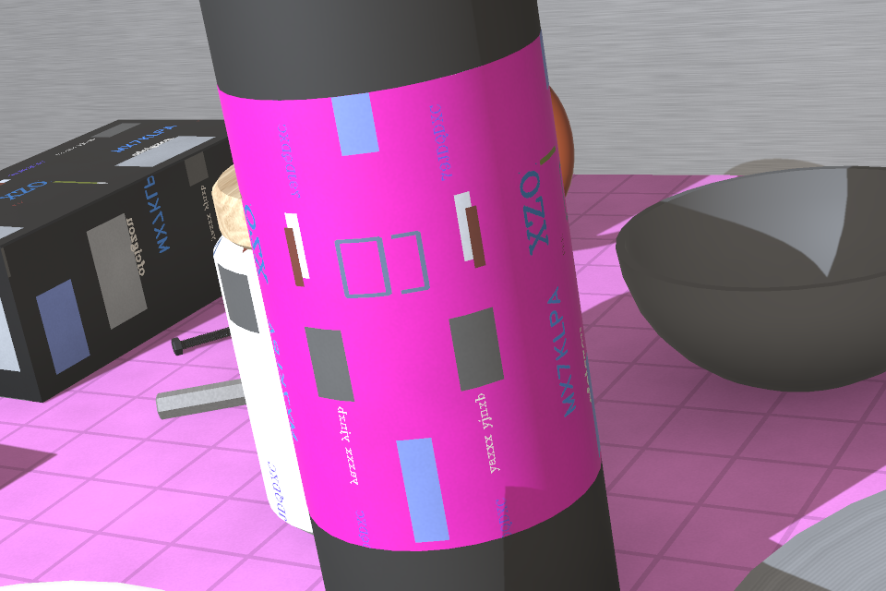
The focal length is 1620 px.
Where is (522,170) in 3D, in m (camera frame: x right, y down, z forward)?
(0.018, -0.028, 0.360)

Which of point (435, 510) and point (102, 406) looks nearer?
point (435, 510)

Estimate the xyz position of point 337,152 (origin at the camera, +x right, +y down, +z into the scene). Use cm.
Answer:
(-2.3, -3.1, 34.6)

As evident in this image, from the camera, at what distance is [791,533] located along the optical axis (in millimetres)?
438

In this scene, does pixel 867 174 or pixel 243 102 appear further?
pixel 867 174

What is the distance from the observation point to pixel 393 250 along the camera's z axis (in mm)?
353

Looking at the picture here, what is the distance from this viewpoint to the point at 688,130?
90.3 cm

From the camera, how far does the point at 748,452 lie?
485 millimetres

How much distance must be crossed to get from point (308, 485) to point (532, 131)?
0.104 m

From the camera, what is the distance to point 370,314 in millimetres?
359

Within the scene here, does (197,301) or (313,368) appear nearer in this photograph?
(313,368)

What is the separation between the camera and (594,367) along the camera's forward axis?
0.563 meters

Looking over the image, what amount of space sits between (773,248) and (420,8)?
274mm

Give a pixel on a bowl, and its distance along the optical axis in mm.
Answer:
[768, 251], 578 mm

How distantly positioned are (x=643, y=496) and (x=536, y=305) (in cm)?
12.1

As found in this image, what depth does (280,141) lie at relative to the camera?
35.2 cm

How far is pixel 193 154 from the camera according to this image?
0.676 meters
